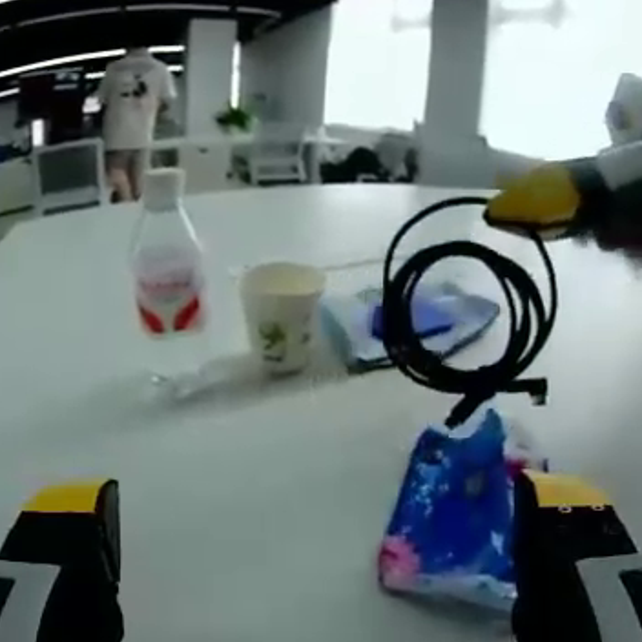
Is less or more of the blue packet @ 445,538 found on the photo's left half than on its right half?
Answer:
Less
Which way does the paper cup slide in the picture if it's pulled toward the blue packet @ 445,538, right or left?
Answer:
Right
With focus locked on the blue packet @ 445,538, does the paper cup sit behind the focus or in front of the focus?
Answer:
Behind the focus
Suppose both were swapped for identical balls at the same spots. Which ball would appear larger, the paper cup or the blue packet @ 445,538?
Answer:
The blue packet
